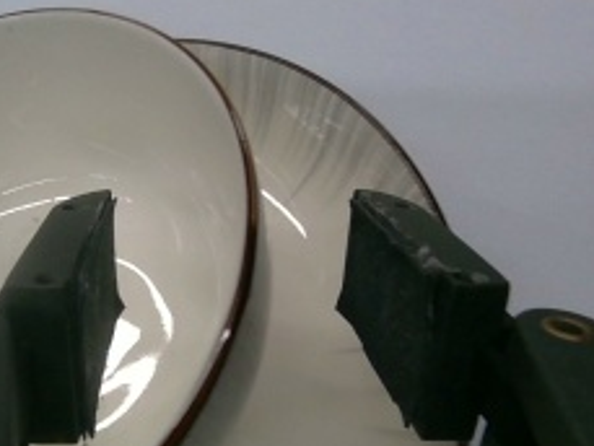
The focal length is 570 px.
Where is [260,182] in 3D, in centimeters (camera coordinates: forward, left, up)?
(16.4, 1.1, 1.1)

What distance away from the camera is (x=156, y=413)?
0.136 meters

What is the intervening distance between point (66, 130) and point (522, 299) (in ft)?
0.383

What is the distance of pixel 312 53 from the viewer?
199mm

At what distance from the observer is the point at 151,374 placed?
0.464 feet

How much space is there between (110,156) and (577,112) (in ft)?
0.419

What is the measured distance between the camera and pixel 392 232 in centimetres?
9.4

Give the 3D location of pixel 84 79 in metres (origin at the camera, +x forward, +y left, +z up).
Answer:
(0.120, 0.047, 0.032)

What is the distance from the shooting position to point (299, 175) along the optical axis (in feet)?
0.519

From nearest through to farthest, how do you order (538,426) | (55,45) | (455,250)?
(538,426), (455,250), (55,45)

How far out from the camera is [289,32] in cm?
20.5

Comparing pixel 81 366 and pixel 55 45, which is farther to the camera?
pixel 55 45

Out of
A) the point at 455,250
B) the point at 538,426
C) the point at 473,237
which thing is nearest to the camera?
the point at 538,426

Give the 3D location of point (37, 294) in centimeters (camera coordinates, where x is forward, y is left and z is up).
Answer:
(6.8, 3.4, -0.9)

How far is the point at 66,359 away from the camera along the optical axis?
70mm

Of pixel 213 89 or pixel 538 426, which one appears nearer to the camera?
pixel 538 426

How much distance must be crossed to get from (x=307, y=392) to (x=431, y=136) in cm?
8.5

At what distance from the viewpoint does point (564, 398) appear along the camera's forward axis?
0.213 ft

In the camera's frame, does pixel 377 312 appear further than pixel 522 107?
No

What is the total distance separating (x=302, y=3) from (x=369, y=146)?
0.311 feet

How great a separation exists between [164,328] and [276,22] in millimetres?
121

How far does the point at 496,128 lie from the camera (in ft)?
0.567

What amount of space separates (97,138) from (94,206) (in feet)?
0.124
